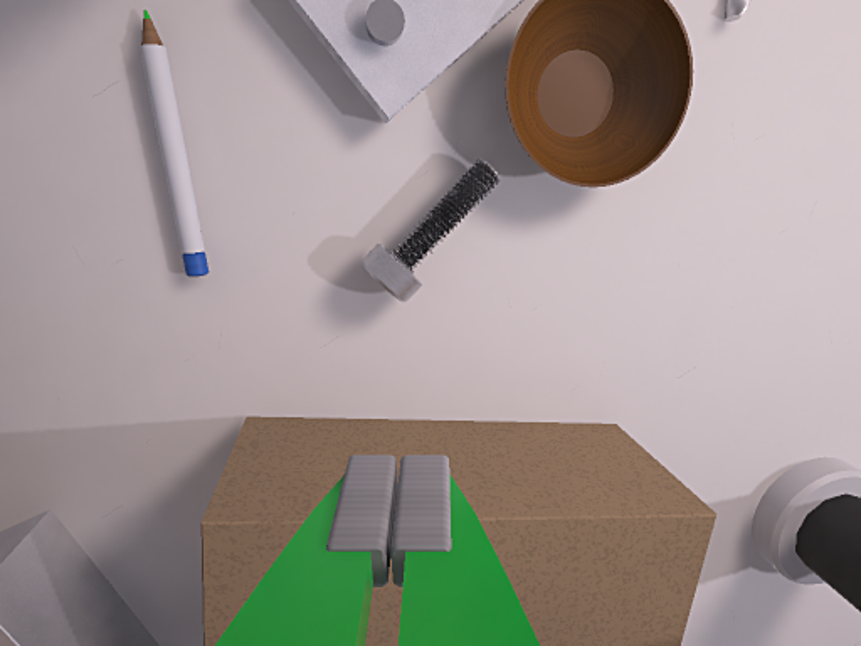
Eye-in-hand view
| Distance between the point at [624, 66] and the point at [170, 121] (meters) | 0.22 |
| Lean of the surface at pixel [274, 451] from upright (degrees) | 0 |
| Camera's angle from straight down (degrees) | 18 |
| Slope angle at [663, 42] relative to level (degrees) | 55 |
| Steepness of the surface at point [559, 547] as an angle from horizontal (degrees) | 0 |
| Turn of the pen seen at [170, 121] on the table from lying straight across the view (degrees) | 86 |
